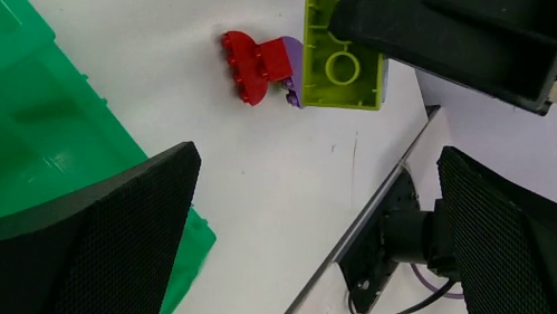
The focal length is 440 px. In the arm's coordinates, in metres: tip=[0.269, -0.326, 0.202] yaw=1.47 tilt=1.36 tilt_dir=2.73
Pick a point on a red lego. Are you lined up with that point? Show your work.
Red lego: at (259, 64)
Going straight down, the gripper lands at: (61, 185)
Gap right in the image: about 0.115 m
Gap up in the image: about 0.108 m
Image right, in the arm's axes = (cos(yaw), sin(yaw)) = (cos(1.47), sin(1.47)) = (0.101, 0.995)
Image up, in the arm's axes = (-sin(yaw), cos(yaw)) = (-0.995, 0.101)
Move = gap right * image right + gap up * image up = 0.115 * (0.101, 0.995) + 0.108 * (-0.995, 0.101) = (-0.096, 0.125) m
Target = tip + move = (0.269, -0.326) + (-0.096, 0.125) = (0.173, -0.201) m
Distance to move = sqrt((-0.096)^2 + 0.125^2) = 0.158 m
Lined up (within 0.02 m)? 0.158 >= 0.02, so no
